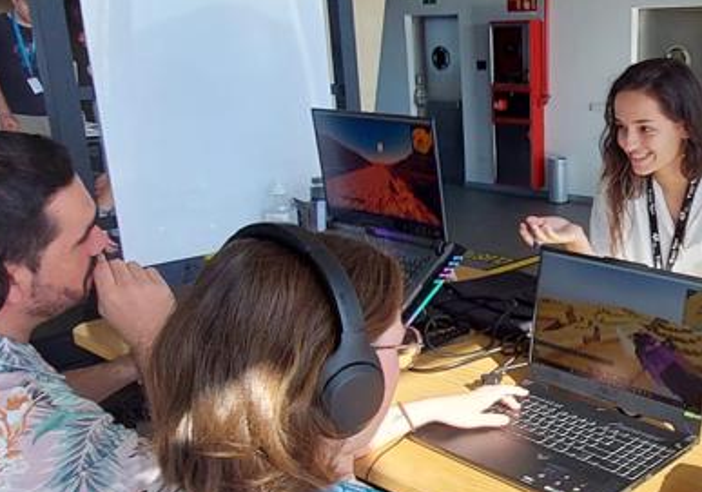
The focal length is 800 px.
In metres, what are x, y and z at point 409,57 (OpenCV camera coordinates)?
(0.65, -2.14, 9.33)

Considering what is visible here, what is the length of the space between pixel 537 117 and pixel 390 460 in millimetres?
7249

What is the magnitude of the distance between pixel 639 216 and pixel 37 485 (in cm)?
182

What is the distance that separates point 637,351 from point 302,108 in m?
1.76

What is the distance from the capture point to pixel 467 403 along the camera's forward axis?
4.71ft

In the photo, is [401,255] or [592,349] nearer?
[592,349]

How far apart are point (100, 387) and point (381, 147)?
0.88 m

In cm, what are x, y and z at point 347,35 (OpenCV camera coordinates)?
(-2, -75, 291)

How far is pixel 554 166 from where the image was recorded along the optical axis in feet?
26.6

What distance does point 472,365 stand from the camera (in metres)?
1.73

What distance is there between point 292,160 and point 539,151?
590 centimetres

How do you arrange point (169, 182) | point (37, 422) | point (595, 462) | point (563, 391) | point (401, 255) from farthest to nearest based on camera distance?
point (169, 182) → point (401, 255) → point (563, 391) → point (595, 462) → point (37, 422)

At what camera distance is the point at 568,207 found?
26.2ft

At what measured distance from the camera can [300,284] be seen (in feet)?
2.62

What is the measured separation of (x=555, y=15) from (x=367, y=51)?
10.4 ft

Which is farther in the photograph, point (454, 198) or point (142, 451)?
point (454, 198)

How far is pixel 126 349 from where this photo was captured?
1.91 m

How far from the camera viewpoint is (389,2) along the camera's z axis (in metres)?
9.39

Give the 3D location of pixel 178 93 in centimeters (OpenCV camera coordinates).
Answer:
(-54, -48, 253)

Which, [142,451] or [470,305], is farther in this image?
[470,305]

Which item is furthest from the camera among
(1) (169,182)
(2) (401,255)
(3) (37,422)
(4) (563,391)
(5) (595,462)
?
(1) (169,182)

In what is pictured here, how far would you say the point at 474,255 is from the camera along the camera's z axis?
266 centimetres

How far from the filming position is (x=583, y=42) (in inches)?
305
